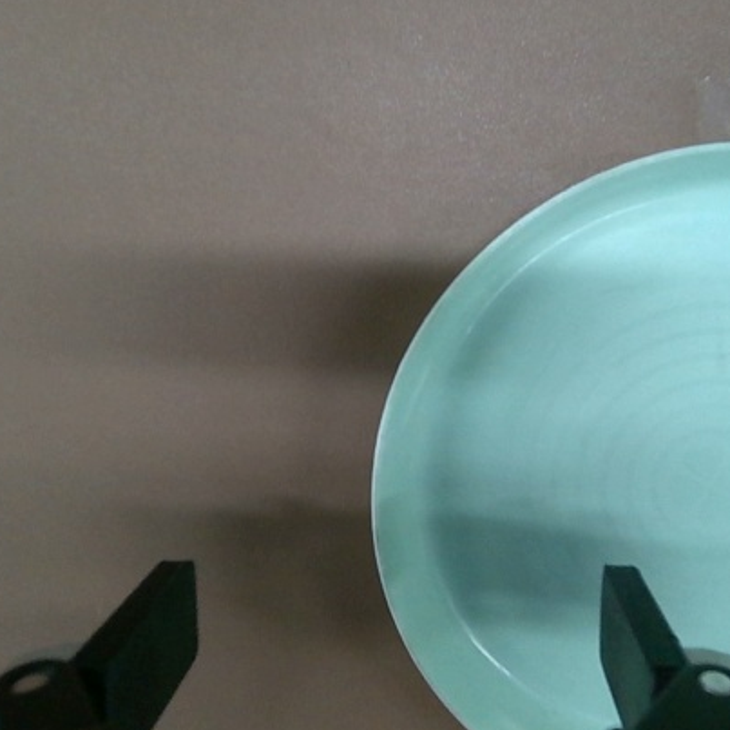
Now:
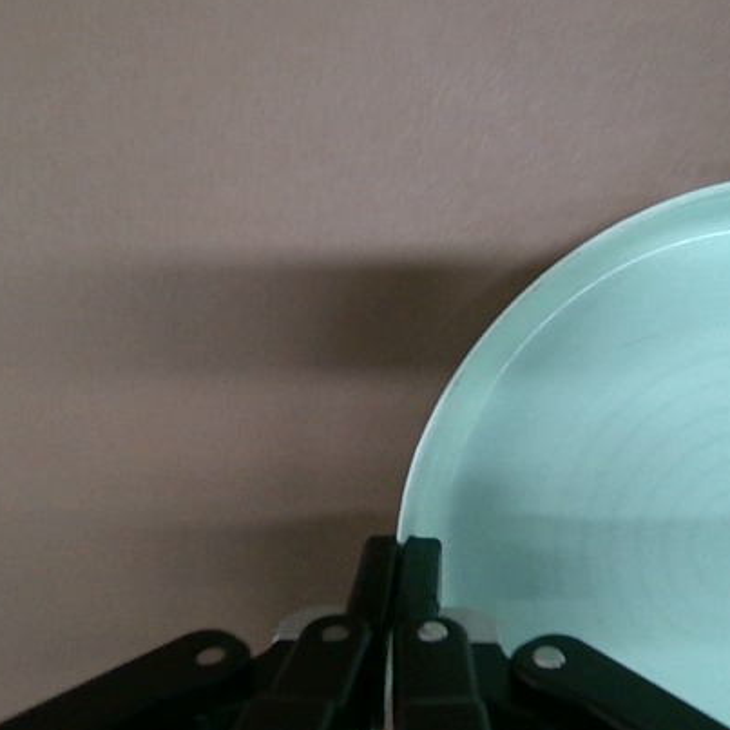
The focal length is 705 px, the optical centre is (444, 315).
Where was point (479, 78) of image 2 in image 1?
out of view
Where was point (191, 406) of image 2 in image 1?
[230, 265]
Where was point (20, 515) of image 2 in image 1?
[55, 358]
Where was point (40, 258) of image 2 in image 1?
[98, 106]
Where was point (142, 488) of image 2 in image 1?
[175, 341]
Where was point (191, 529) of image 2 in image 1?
[218, 387]
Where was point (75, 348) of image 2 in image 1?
[123, 198]
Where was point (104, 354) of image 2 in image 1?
[150, 206]
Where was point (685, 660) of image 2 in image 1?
[683, 557]
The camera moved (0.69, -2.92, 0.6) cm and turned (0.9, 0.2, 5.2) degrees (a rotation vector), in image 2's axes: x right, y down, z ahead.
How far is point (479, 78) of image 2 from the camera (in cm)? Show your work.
Same point in image 1: out of view, so can't triangulate
Depth: about 17.2 cm
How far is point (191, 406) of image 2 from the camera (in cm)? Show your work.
Same point in image 1: (230, 265)
Lens distortion: small
With the camera's turn undone = (230, 265) rotated by (-0.9, -0.2, -5.2) degrees = (224, 296)
Parallax in y = 296 - 406 = -110 px
Pixels from centre = 296 - 315 = -19 px
Depth = (focal length * move down - pixels from centre * move ahead) / parallax = (705 * (-2.92) - (-19) * 0.6) / (-110) = (-2058.6 - (-11.4)) / (-110) = -2047.2 / (-110) = 18.6 cm
